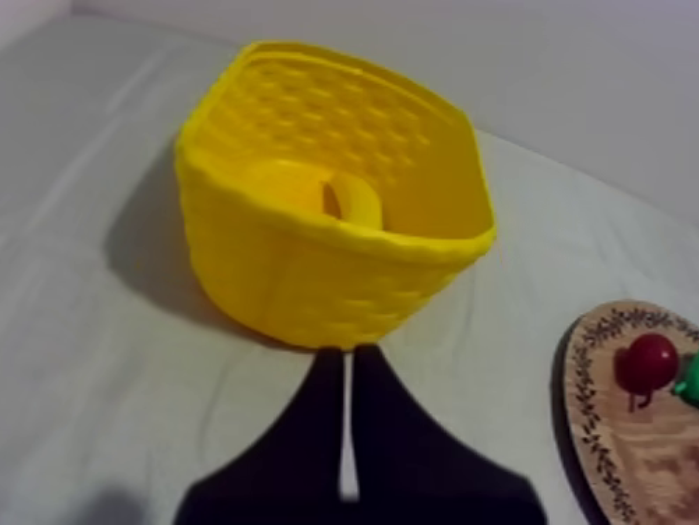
distance the yellow basket seen at (303, 286) and the banana seen at (355, 200)
Report lengths in cm. No need to be exact. Spell it out.
nineteen centimetres

Depth estimate for the surface at (343, 253), please. Report lengths in cm. No need to be exact. Spell it out.
twenty-eight centimetres

The yellow basket seen at (303, 286) — depth? Report lengths in cm. No need to be exact. Spell it out.
thirty centimetres

Is the surface at (180, 420) at a shallower depth than the banana seen at (355, 200)? Answer yes or no.
yes

depth of the surface at (415, 77)
Report lengths in cm. No need to be exact. Spell it out.
sixty-six centimetres

Given the surface at (666, 144) and the surface at (385, 119), return the one farther from the camera.
the surface at (666, 144)

How far back from the lens is the surface at (357, 124)? Report lengths in cm. No need to be exact. Spell it out.
forty-eight centimetres

